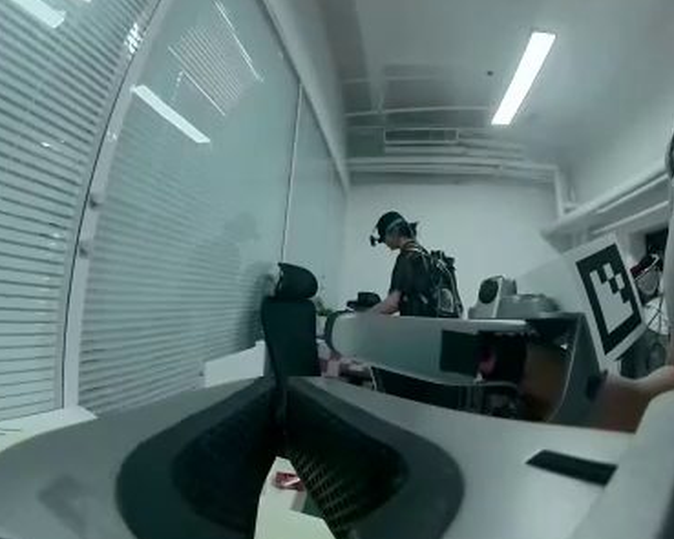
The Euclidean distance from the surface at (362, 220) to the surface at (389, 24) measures 2.28 m.
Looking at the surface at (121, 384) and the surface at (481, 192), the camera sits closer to the surface at (121, 384).
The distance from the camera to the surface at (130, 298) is 0.52 m.
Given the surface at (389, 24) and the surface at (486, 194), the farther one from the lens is the surface at (486, 194).
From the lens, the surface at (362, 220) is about 3.67 m away.
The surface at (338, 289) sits 3.53 m from the camera.
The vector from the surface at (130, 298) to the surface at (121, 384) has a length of 0.21 m.
